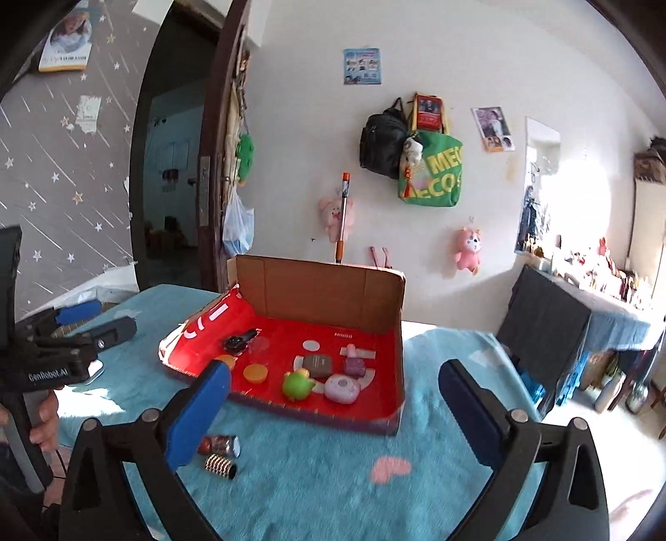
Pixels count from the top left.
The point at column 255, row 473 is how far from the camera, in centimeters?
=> I'd say 22.0 centimeters.
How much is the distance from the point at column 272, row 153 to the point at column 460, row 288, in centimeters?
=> About 135.1 centimeters.
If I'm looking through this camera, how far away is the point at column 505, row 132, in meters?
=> Somewhere near 0.998 meters.
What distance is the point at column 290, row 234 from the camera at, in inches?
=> 57.2 inches or so.
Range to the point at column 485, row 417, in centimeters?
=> It's 6.4 centimeters away.
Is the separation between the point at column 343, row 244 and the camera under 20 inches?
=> nope
